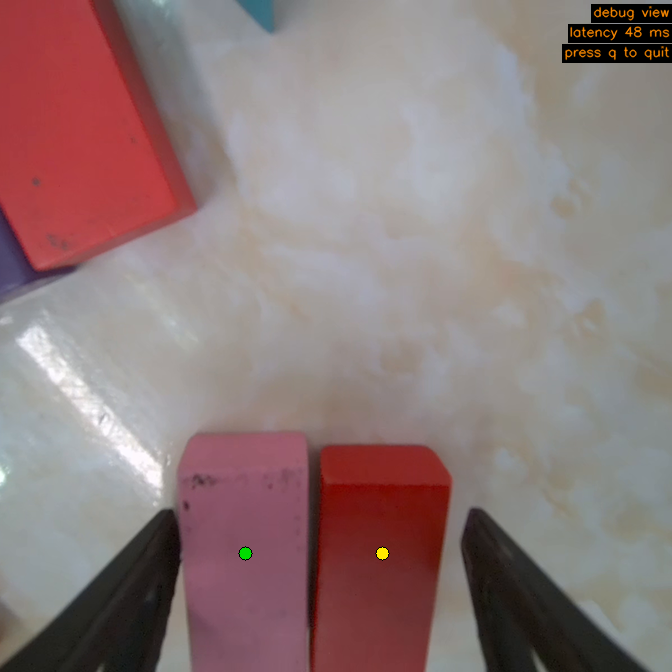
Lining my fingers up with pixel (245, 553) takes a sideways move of 17 millimeters left.
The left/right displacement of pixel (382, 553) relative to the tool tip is 14 millimeters right.
